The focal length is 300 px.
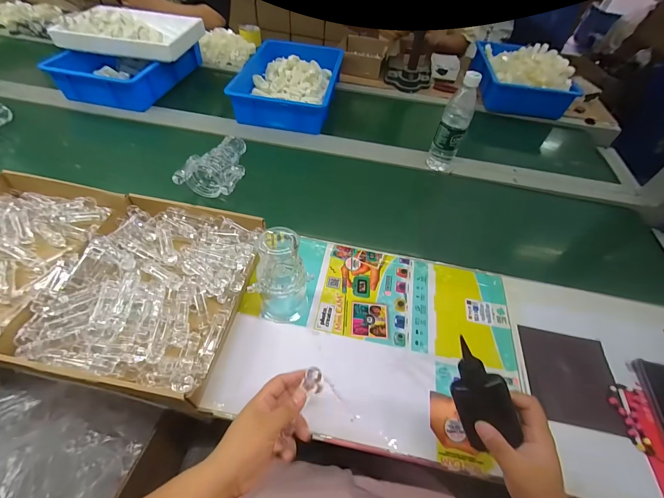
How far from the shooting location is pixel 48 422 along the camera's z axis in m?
0.51

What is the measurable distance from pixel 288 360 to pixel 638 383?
1.821 feet

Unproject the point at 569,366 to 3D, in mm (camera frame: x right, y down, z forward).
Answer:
(386, 191, 494)

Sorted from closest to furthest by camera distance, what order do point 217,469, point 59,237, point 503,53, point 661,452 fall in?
point 217,469
point 661,452
point 59,237
point 503,53

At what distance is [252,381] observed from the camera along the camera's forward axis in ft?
1.52

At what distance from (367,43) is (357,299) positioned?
1.14m

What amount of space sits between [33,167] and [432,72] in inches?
50.12

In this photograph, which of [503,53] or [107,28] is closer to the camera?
[107,28]

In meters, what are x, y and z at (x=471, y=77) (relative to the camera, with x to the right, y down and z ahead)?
(0.293, -0.362, 0.640)

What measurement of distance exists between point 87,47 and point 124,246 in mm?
732

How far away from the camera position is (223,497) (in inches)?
11.92

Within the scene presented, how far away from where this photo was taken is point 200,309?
47.7cm

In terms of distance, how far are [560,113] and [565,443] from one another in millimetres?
985

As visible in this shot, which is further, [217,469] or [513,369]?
[513,369]

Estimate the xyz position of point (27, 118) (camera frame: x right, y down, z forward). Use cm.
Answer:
(-80.5, -34.3, 80.1)

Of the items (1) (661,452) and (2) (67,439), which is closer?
(1) (661,452)

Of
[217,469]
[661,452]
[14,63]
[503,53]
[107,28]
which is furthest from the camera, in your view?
[14,63]

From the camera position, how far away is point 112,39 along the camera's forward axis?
82.0cm

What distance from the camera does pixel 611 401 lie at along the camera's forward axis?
45.7 cm

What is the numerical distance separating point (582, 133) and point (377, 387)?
122.0 centimetres

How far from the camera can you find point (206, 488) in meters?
0.29

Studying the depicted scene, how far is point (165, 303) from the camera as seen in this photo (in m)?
0.47

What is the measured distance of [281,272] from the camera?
0.42m
